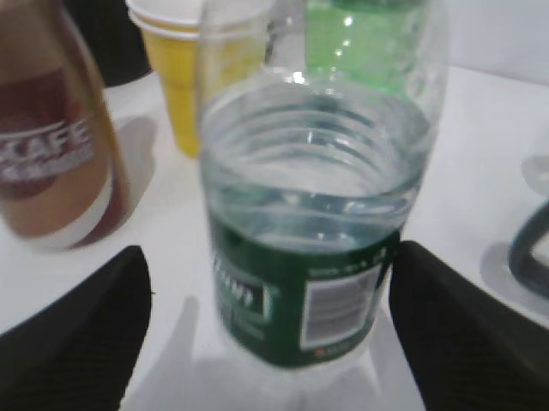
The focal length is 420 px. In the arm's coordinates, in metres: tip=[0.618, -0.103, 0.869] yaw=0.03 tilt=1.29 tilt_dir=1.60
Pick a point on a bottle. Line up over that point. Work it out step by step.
Bottle: at (63, 183)
Going straight down, the gripper lands at: (273, 359)
Offset right in the image ≈ -0.079 m
Offset up in the image ≈ 0.051 m
Image right, in the arm's axes = (cos(yaw), sin(yaw)) = (cos(0.03), sin(0.03)) = (1.000, 0.030)
Image up, in the arm's axes = (-sin(yaw), cos(yaw)) = (-0.030, 1.000)
Move = offset right × image right + offset up × image up = -0.079 × (1.000, 0.030) + 0.051 × (-0.030, 1.000) = (-0.081, 0.049) m
Goal = tip + move = (0.618, -0.103) + (-0.081, 0.049) = (0.537, -0.054) m
Length of the move = √((-0.081)² + 0.049²) = 0.095 m
Already lined up (within 0.02 m)? 0.095 ≥ 0.02, so no
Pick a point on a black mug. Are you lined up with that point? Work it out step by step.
Black mug: at (111, 36)
Going straight down, the gripper lands at: (273, 359)
Offset right in the image ≈ -0.102 m
Offset up in the image ≈ 0.207 m
Image right, in the arm's axes = (cos(yaw), sin(yaw)) = (cos(0.03), sin(0.03)) = (1.000, 0.030)
Image up, in the arm's axes = (-sin(yaw), cos(yaw)) = (-0.030, 1.000)
Move = offset right × image right + offset up × image up = -0.102 × (1.000, 0.030) + 0.207 × (-0.030, 1.000) = (-0.108, 0.204) m
Goal = tip + move = (0.618, -0.103) + (-0.108, 0.204) = (0.510, 0.101) m
Length of the move = √((-0.108)² + 0.204²) = 0.231 m
Lined up (within 0.02 m)? 0.231 ≥ 0.02, so no
